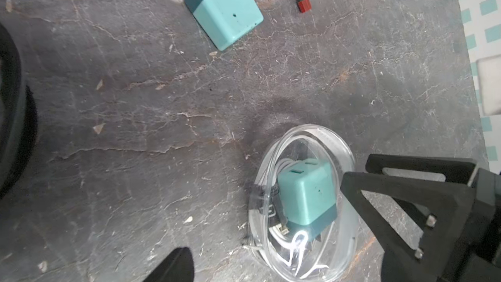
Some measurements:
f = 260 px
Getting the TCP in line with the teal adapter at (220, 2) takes 4.5 centimetres left and 7.2 centimetres up.
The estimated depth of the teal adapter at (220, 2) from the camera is 18.2 centimetres.
